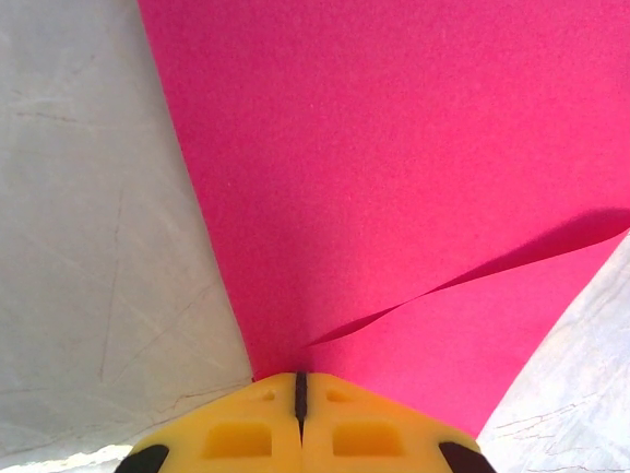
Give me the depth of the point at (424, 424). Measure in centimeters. ~7 centimeters
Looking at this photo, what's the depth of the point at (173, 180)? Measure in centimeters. ~7 centimeters
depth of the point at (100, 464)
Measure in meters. ~0.08 meters
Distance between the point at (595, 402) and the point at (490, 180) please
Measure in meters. ~0.10 meters
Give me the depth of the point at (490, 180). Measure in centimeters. ~9 centimeters
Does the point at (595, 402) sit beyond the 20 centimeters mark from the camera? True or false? false
